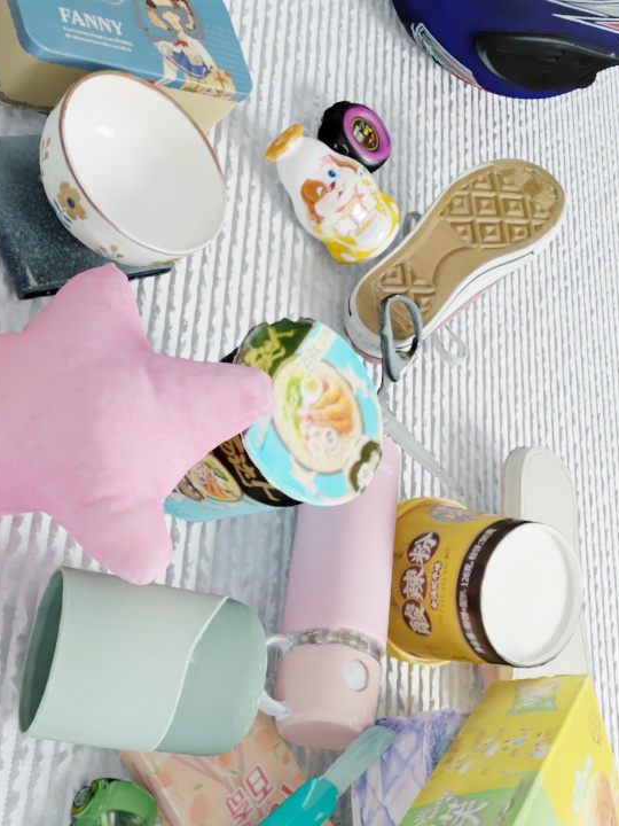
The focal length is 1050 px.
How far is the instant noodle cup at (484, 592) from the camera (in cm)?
70.8
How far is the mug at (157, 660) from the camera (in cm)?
54.1
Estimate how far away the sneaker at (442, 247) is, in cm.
84.2
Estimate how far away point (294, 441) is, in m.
0.556
